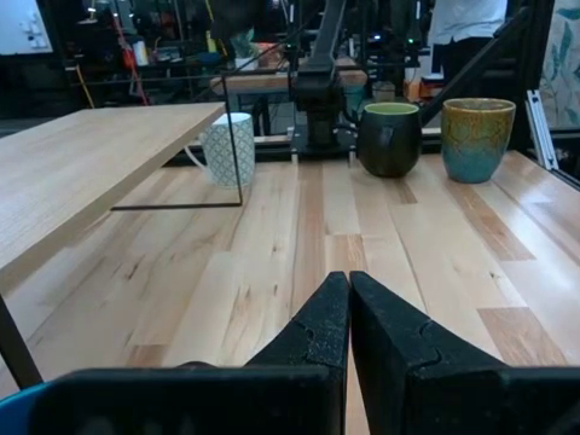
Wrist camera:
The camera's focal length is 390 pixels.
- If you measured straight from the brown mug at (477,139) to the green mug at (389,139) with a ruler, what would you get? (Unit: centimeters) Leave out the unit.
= 13.0
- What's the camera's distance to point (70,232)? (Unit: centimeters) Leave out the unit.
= 22.6
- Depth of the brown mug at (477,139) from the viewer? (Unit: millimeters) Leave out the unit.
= 562
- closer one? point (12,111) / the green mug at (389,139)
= green mug at (389,139)
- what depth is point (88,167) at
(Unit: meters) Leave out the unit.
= 0.311
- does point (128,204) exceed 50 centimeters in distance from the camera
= yes
